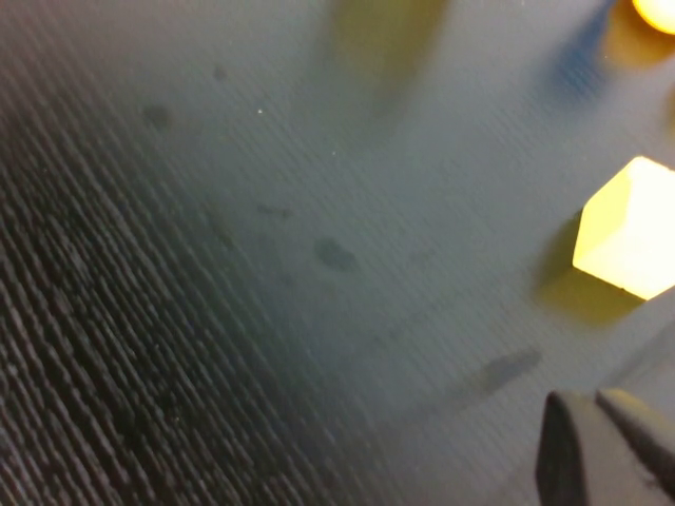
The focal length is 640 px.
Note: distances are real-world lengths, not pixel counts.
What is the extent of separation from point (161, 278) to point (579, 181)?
0.640 ft

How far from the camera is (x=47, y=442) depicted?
187 millimetres

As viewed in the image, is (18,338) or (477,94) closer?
(18,338)

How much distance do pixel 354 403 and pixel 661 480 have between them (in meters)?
0.14

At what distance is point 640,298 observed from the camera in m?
0.28

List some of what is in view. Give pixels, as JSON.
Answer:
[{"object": "yellow cube", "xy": [628, 227]}]

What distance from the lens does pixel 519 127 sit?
0.30m

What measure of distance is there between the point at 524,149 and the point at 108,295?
196 millimetres

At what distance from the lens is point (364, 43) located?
0.30 meters

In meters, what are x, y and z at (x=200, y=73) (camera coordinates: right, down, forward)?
(-0.054, -0.079, 0.270)

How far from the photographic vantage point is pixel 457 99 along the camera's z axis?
0.991 ft

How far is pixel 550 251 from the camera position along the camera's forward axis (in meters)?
0.27

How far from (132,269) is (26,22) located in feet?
0.40

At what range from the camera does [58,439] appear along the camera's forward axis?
0.19m

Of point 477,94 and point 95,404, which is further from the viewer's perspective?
point 477,94

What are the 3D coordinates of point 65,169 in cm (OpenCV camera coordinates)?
(-9.5, -3.3, 23.2)

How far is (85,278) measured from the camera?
0.702 ft
